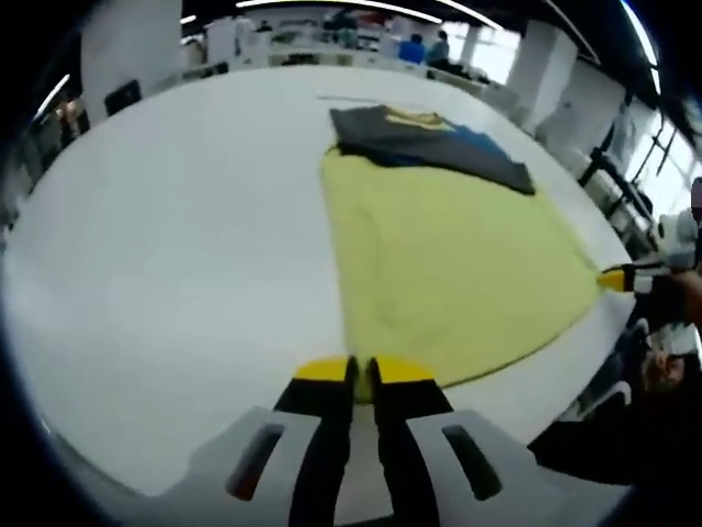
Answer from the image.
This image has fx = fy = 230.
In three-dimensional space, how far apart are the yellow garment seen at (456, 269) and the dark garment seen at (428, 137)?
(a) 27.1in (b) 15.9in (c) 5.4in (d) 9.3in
(d)
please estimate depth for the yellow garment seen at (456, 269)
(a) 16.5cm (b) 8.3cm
(a)
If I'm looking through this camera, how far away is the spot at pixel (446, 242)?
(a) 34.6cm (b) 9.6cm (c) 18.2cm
(c)
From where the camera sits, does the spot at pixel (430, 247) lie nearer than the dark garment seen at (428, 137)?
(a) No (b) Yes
(b)
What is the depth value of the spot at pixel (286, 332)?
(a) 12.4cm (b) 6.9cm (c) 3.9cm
(a)
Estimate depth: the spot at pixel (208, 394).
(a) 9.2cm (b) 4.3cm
(a)
